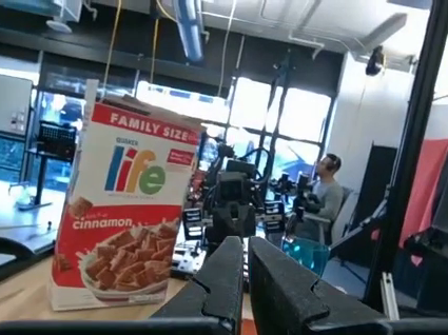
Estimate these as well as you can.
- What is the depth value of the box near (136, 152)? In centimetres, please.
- Looking through the camera, the box near (136, 152) is about 52.4 centimetres away.
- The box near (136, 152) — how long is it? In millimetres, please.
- The span of the box near (136, 152) along its longest direction is 328 millimetres.
